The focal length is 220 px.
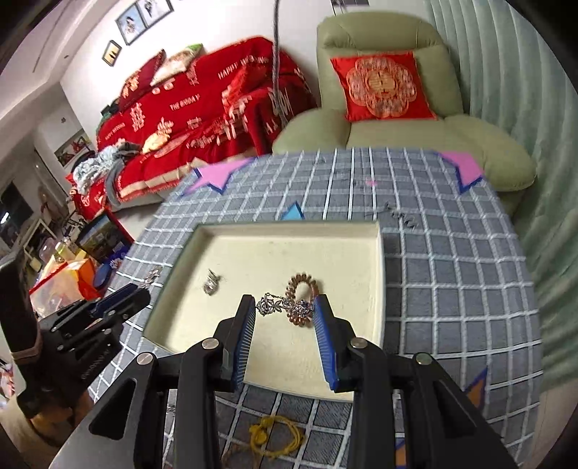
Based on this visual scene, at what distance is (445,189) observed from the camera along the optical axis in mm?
307

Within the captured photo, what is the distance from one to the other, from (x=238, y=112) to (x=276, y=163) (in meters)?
0.506

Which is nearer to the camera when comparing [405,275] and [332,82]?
[405,275]

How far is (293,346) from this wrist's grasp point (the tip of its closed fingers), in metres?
0.122

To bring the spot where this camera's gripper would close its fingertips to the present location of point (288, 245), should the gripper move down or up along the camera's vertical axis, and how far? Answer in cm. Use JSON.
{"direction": "up", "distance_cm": 3.8}

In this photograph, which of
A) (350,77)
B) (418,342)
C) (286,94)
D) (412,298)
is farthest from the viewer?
(286,94)

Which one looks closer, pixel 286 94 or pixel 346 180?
pixel 346 180

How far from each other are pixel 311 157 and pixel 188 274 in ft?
1.157

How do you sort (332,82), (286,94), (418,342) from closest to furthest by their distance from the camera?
(418,342) < (332,82) < (286,94)

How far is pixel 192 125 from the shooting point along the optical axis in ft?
4.673

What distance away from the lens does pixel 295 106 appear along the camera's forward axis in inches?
41.38

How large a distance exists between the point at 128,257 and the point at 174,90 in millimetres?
1617

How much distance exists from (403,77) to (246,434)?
1190mm

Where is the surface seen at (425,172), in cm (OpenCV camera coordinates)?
(27.4, -14.4, 34.7)

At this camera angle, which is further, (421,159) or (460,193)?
(421,159)

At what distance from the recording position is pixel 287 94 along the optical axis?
0.977 meters

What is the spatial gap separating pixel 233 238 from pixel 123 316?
0.754 feet

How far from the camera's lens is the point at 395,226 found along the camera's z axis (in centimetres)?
29.1

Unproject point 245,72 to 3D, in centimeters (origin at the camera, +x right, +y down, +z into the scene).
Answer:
(-17.9, -83.9, 81.8)

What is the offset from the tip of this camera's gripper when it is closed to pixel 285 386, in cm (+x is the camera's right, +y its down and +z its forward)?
(0.1, 11.0, 7.1)

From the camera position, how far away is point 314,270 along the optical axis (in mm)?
282

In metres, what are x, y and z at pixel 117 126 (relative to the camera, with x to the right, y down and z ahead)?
(-1.789, -1.300, 1.638)

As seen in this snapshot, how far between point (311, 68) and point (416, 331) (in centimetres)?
162.4

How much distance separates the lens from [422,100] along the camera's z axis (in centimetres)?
66.0

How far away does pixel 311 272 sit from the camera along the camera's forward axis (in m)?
0.281

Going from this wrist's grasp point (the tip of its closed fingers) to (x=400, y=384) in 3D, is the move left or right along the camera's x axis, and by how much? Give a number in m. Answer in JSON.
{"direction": "right", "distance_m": 0.040}

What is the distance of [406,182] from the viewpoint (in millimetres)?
341
